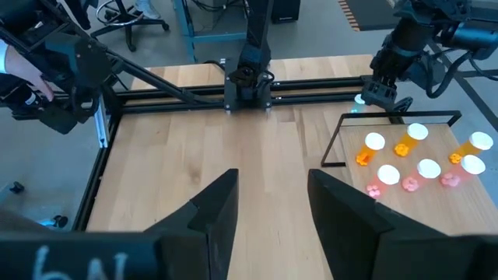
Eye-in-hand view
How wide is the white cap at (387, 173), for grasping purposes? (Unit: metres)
0.029 m or so.

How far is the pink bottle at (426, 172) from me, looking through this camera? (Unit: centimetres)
Approximately 33.7 cm.

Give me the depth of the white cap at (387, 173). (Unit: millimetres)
Roughly 339 mm from the viewpoint.

